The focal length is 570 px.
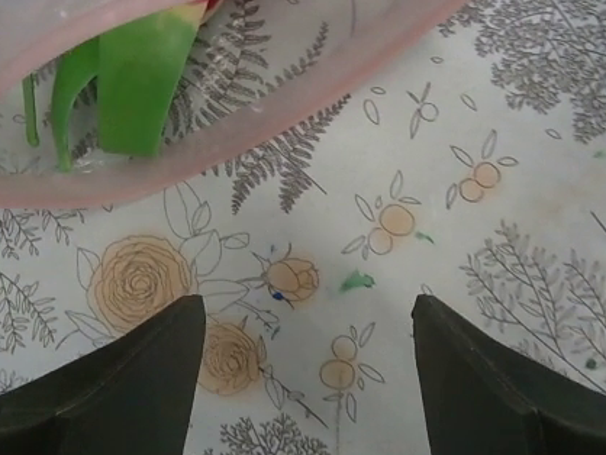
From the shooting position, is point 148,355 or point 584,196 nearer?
point 148,355

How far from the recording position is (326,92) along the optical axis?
21.2 cm

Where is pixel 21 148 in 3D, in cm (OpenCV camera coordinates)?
(-10.8, -3.0, 21.9)

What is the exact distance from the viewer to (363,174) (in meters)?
0.210

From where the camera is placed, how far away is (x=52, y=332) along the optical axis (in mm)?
217

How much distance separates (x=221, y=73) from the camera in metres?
0.215

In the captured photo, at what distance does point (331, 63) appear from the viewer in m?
0.212

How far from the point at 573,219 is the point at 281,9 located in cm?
13.2

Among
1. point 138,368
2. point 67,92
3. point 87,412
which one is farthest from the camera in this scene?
point 67,92

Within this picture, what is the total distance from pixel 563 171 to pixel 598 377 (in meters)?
0.075

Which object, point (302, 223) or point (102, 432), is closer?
point (102, 432)

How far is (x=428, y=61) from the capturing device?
8.25 inches

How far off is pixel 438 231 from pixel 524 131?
4.8 centimetres

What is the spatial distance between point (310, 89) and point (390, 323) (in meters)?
0.092

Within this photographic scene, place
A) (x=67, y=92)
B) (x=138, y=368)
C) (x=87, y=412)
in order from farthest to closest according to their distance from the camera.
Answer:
(x=67, y=92)
(x=138, y=368)
(x=87, y=412)

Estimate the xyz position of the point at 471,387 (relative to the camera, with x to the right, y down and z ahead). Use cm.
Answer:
(2.8, 2.6, 9.3)

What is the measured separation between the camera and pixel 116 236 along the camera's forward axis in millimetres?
216

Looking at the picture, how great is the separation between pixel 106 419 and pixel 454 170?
0.159 meters

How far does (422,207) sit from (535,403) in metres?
0.135

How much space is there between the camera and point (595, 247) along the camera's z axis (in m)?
0.203

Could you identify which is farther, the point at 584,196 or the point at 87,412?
the point at 584,196

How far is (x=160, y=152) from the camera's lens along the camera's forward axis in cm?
21.6

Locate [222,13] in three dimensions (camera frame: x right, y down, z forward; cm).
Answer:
(-3.0, -8.0, 21.5)
